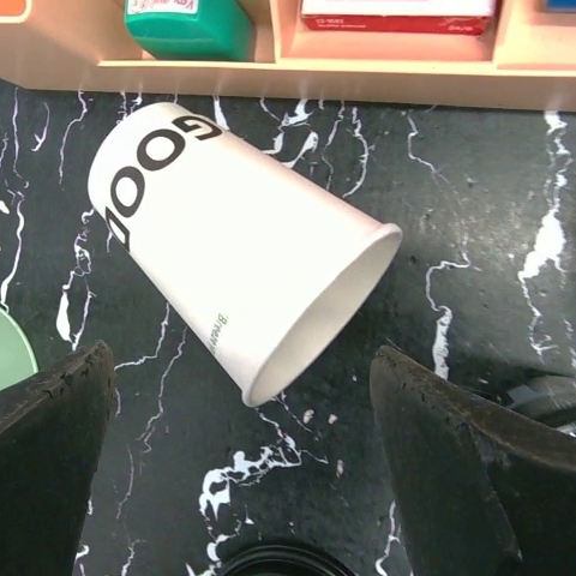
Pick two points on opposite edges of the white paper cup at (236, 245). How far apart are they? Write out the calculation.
Physical size ≈ 12.9 cm
Opposite edges: (105, 138), (340, 331)
Apparent size = √((340 − 105)² + (331 − 138)²) = 304 px
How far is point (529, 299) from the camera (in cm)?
21.7
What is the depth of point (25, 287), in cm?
30.0
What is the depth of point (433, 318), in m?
0.23
